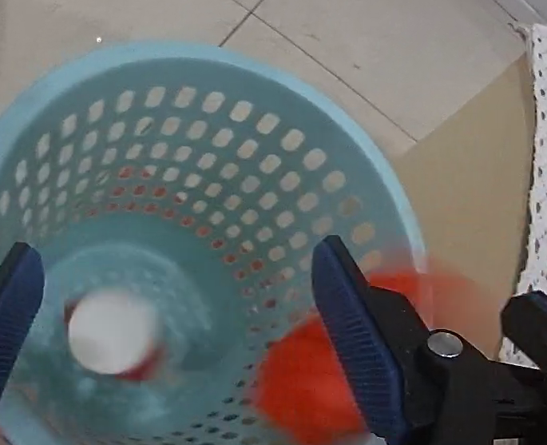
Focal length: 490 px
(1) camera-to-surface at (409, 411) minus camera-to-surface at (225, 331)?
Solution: -38.5 centimeters.
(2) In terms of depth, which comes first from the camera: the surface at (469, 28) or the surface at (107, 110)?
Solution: The surface at (107, 110).
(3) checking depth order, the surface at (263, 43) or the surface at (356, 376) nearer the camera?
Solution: The surface at (356, 376).
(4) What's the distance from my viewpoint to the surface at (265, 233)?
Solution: 40.5 centimeters.
